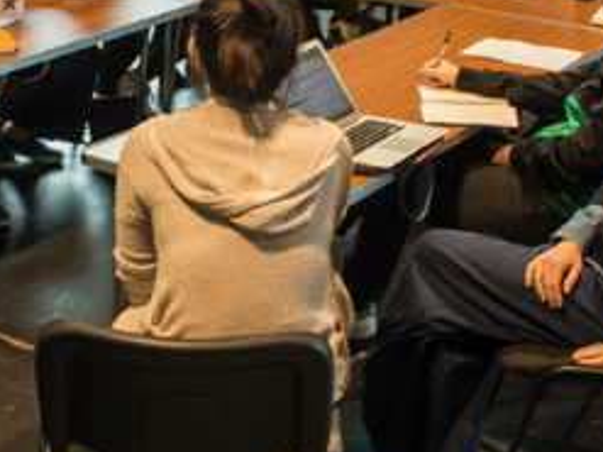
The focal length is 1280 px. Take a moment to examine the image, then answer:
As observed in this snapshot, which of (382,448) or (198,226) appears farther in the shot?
(382,448)

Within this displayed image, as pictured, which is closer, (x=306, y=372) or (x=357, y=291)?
(x=306, y=372)

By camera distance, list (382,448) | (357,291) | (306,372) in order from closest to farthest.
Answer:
1. (306,372)
2. (382,448)
3. (357,291)

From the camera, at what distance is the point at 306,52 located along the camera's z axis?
2834 millimetres

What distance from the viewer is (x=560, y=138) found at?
2942 millimetres

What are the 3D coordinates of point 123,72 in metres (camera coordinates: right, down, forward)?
(-0.65, -0.56, 4.62)

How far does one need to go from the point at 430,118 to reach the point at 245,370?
137cm

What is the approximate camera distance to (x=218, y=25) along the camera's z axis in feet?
6.64

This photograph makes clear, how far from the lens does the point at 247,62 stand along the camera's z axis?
1.99 metres

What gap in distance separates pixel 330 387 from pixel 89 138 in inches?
111

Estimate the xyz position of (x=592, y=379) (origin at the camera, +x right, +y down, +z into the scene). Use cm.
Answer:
(50, 26, 234)

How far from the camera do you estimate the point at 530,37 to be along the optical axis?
3.79 m

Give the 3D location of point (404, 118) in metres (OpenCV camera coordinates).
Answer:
(0.24, -0.25, 3.04)

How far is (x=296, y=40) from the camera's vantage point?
2063mm

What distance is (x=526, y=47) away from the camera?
3.62 m

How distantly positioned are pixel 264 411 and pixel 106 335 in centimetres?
27

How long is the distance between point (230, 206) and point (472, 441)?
806 mm

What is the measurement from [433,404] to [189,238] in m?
0.72

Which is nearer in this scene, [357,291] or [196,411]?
[196,411]

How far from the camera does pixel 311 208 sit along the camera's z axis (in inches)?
79.6

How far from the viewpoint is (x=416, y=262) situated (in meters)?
2.59

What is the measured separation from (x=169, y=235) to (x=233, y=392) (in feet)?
0.96

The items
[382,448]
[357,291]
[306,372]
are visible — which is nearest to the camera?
[306,372]
